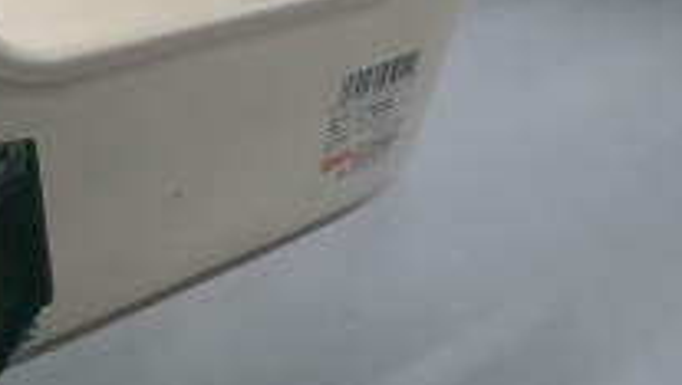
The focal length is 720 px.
Q: So how far is the small barcode label near 373,116 from the point at 611,27? Round it.
A: 19 centimeters
Q: how much further is the small barcode label near 373,116 than the point at 238,126 from the cam
Round it.
A: About 3 centimeters.
Q: From the camera, how far is the point at 611,47? Round it.
A: The depth is 32 centimeters.
Q: camera to the point at 611,27 longer than camera to the point at 446,37? (Y/N)
A: Y
Q: Give me the range from the camera to the point at 215,287. Round it.
A: It's 20 centimeters away.
Q: From the camera, how far is the point at 561,126? Round it.
A: It's about 27 centimeters away.
